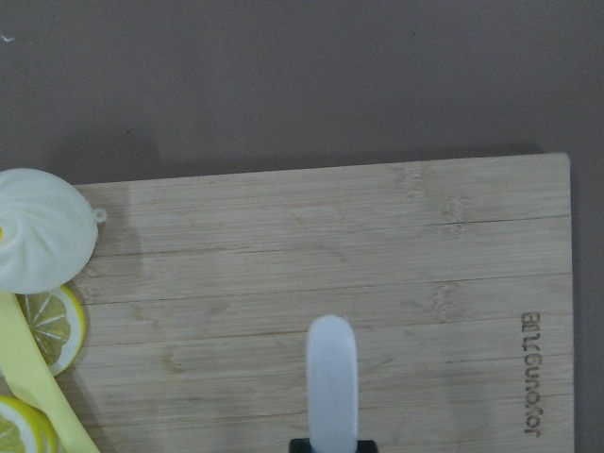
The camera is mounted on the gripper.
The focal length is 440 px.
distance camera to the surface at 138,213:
22.9 centimeters
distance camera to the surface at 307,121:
24.2 centimeters
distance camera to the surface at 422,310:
23.8 centimeters
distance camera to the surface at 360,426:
24.1 centimeters
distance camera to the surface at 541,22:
24.0 centimeters
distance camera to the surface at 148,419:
23.7 centimeters
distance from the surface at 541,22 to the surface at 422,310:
17.2 centimeters
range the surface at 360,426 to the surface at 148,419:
11.5 centimeters
